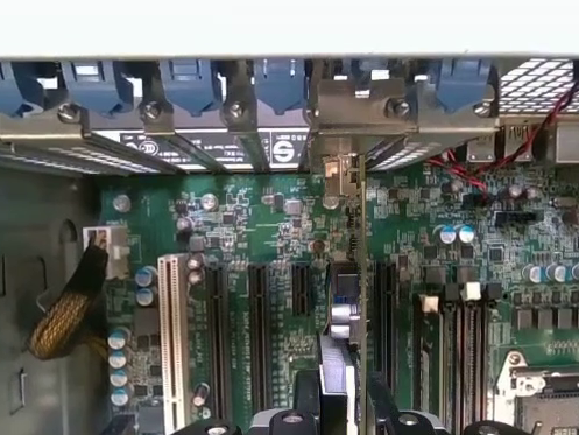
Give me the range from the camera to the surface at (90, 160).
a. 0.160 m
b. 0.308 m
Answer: a.
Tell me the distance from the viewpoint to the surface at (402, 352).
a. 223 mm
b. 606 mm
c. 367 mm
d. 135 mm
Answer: a.
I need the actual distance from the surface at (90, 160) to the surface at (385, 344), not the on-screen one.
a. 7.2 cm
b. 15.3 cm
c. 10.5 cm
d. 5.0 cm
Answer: b.
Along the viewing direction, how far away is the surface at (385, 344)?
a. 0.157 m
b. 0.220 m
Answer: b.
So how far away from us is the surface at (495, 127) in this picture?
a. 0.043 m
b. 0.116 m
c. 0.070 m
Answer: b.
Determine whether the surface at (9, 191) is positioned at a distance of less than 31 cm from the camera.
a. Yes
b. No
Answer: a.
